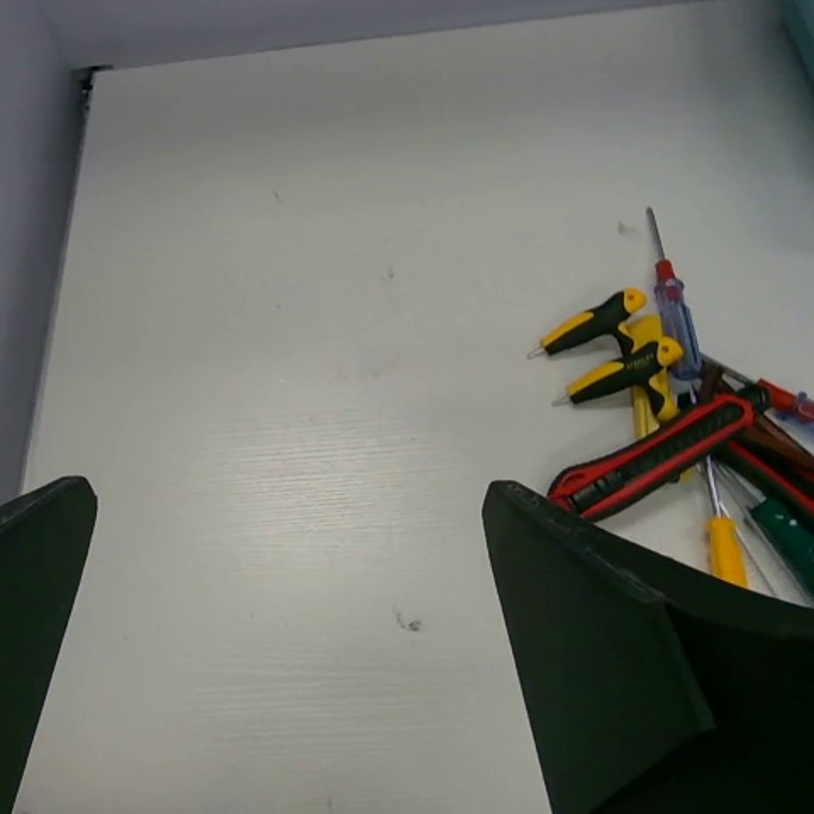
**If I poke the red-and-black tool handle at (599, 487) on its right side, will it slide toward the centre of the photo?
Options: no | yes**
yes

**To push the red-and-black tool handle off the nearer of the photo's left and right edges, which side of it do I poke, left or right?
Options: left | right**
left

